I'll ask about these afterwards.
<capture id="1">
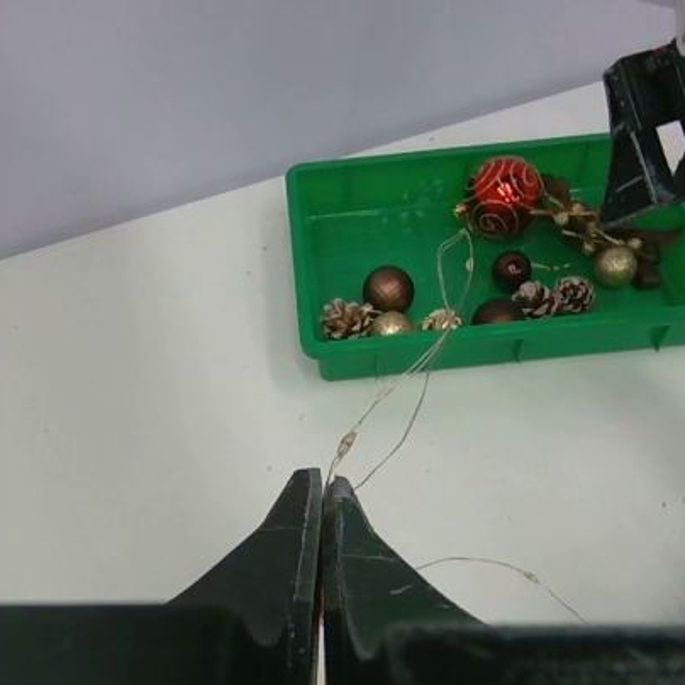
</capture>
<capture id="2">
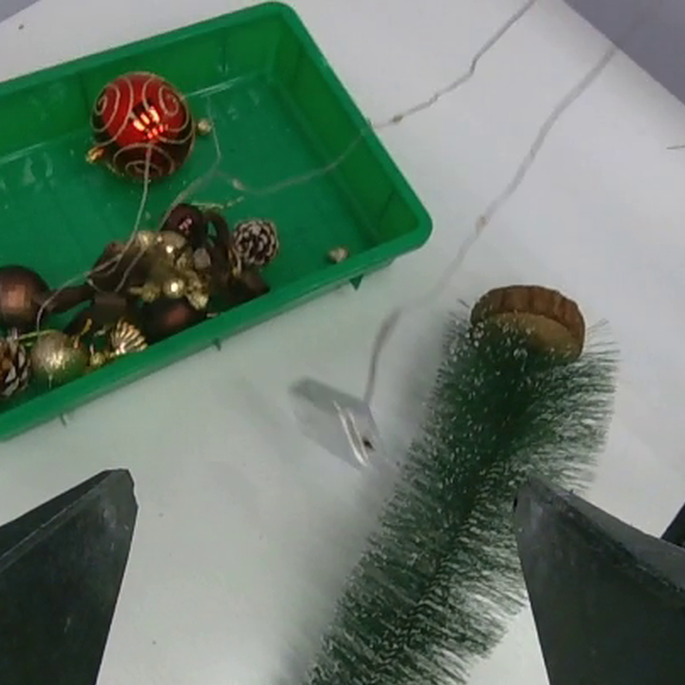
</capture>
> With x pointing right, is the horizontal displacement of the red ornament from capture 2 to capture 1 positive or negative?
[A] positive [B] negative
[A] positive
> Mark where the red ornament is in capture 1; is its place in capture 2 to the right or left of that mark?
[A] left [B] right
[A] left
